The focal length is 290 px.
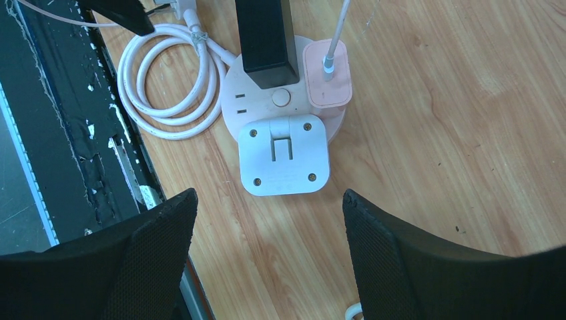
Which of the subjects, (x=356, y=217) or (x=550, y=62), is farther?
(x=550, y=62)

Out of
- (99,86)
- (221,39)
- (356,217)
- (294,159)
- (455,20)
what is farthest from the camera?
(99,86)

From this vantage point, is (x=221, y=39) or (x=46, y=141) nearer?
(x=221, y=39)

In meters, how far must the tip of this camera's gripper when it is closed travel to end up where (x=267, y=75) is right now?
0.087

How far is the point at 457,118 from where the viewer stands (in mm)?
228

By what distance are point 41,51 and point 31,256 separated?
0.340 m

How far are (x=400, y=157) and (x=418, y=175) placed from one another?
20 millimetres

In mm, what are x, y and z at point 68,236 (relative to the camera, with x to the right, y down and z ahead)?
(-216, 80, 290)

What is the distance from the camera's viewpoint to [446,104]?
23.0cm

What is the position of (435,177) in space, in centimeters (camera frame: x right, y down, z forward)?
(12.5, 1.6, 23.1)

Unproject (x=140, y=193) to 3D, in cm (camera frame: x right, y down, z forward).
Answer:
(-13.7, 3.5, 28.1)

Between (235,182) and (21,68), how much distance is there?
10.46 inches

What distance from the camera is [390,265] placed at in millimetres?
84

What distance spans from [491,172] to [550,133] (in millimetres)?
50

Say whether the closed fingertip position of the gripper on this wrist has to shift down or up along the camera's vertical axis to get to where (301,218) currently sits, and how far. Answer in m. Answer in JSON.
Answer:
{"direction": "down", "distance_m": 0.033}

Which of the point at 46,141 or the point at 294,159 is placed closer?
the point at 294,159

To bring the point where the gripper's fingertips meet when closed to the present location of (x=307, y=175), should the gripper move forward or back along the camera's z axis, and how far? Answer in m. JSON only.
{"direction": "forward", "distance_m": 0.053}

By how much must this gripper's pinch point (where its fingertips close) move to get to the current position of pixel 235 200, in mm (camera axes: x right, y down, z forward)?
(-34, 19, 112)

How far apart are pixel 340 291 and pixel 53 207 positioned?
297mm

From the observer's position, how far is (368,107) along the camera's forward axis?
9.48 inches

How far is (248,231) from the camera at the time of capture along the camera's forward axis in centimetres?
25.9

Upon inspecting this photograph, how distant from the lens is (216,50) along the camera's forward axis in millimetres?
252

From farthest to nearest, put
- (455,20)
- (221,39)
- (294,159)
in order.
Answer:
(221,39), (455,20), (294,159)

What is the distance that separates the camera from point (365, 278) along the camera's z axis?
10.8cm

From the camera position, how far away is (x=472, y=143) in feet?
0.741

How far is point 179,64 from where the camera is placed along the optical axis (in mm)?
274

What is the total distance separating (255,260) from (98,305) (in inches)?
7.78
